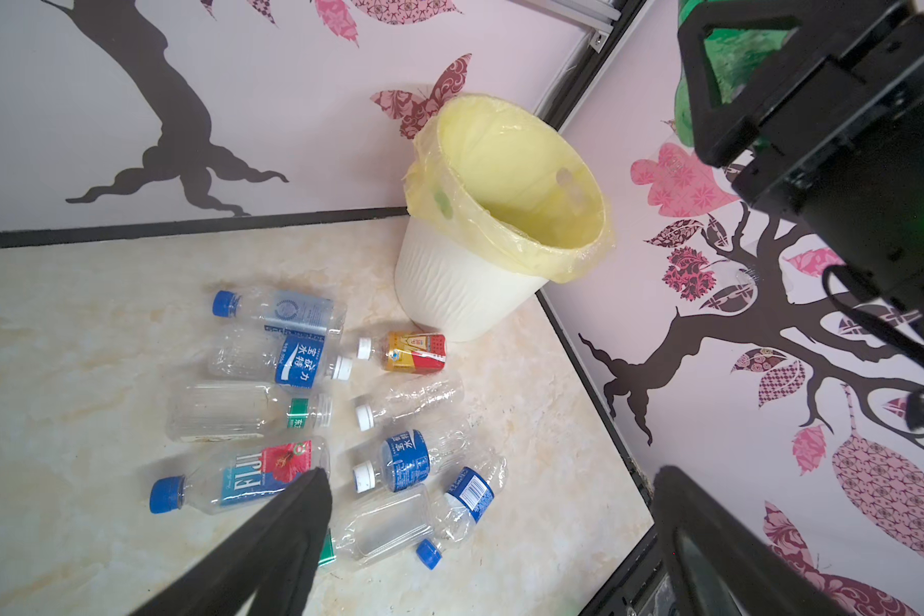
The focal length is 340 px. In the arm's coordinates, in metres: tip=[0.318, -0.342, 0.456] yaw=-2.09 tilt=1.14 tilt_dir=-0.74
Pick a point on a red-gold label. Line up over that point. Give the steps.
Red-gold label: at (414, 352)
Spot straight below the gripper: (326, 545)
Offset right in the picture ≈ 0.063 m
Offset up in the picture ≈ 0.227 m
Picture right, in the arm's axes = (cos(yaw), sin(yaw)) = (cos(-2.09), sin(-2.09)) = (-0.496, -0.868)
Picture up, in the arm's axes = (-sin(yaw), cos(yaw)) = (0.868, -0.496)
Move = offset right · picture right + offset up · picture up = 0.063 · (-0.496, -0.868) + 0.227 · (0.868, -0.496) = (0.166, -0.167) m
Target = tip + move = (0.318, -0.342) + (0.166, -0.167) = (0.484, -0.509) m
Distance to move = √(0.166² + (-0.167)²) = 0.235 m
Already lined up (within 0.02 m)? 0.235 ≥ 0.02, so no
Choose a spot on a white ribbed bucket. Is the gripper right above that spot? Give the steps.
White ribbed bucket: at (459, 288)
Spot straight below the gripper: (326, 545)
Offset right in the picture ≈ 0.090 m
Offset up in the picture ≈ 0.278 m
Picture right, in the arm's axes = (cos(yaw), sin(yaw)) = (cos(-2.09), sin(-2.09)) = (-0.496, -0.868)
Picture up, in the arm's axes = (-sin(yaw), cos(yaw)) = (0.868, -0.496)
Move = offset right · picture right + offset up · picture up = 0.090 · (-0.496, -0.868) + 0.278 · (0.868, -0.496) = (0.197, -0.216) m
Target = tip + move = (0.318, -0.342) + (0.197, -0.216) = (0.515, -0.558) m
Distance to move = √(0.197² + (-0.216)²) = 0.292 m
Lined up (within 0.02 m)? 0.292 ≥ 0.02, so no
